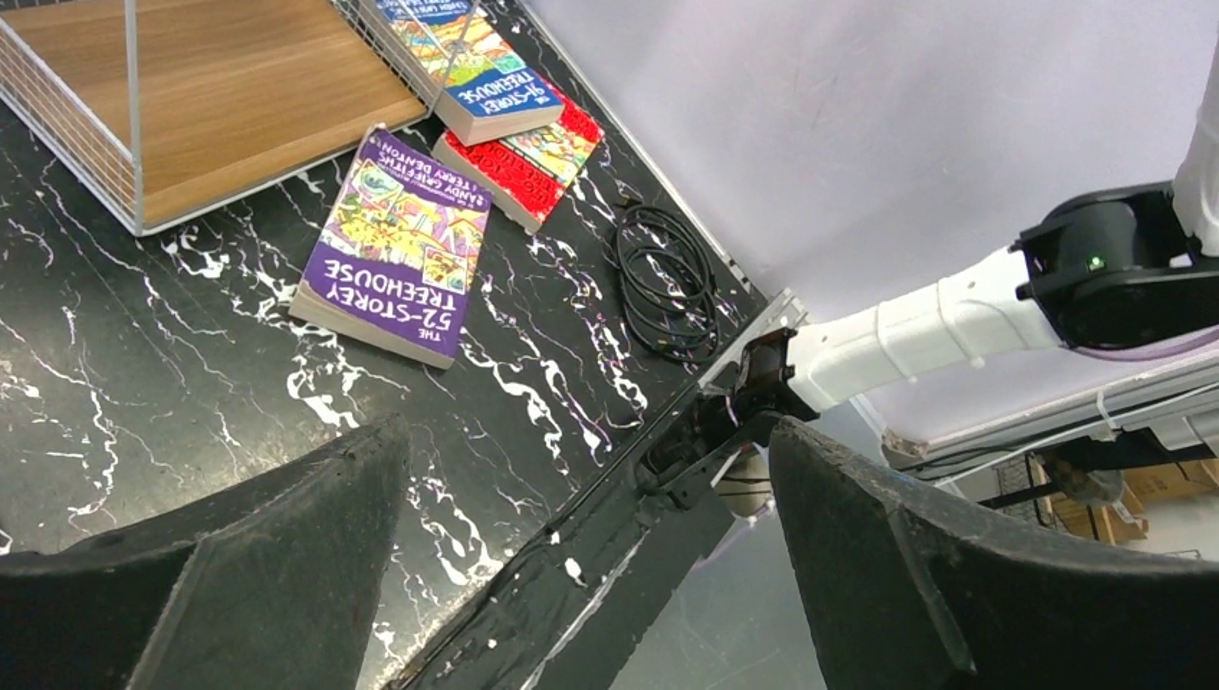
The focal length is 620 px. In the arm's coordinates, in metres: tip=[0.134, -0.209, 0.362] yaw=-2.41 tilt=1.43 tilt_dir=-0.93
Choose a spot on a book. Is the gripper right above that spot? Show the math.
Book: at (383, 291)
Going straight down, the gripper lands at: (300, 604)
Offset right in the image ~ 0.004 m
Offset up in the image ~ 0.234 m
Image right, in the arm's axes = (cos(yaw), sin(yaw)) = (cos(-2.41), sin(-2.41)) = (-0.744, -0.668)
Image up, in the arm's axes = (-sin(yaw), cos(yaw)) = (0.668, -0.744)
Move = offset right * image right + offset up * image up = 0.004 * (-0.744, -0.668) + 0.234 * (0.668, -0.744) = (0.153, -0.177) m
Goal = tip + move = (0.134, -0.209) + (0.153, -0.177) = (0.287, -0.386) m
Length of the move = sqrt(0.153**2 + (-0.177)**2) = 0.234 m
Lined up (within 0.02 m)? 0.234 >= 0.02, so no
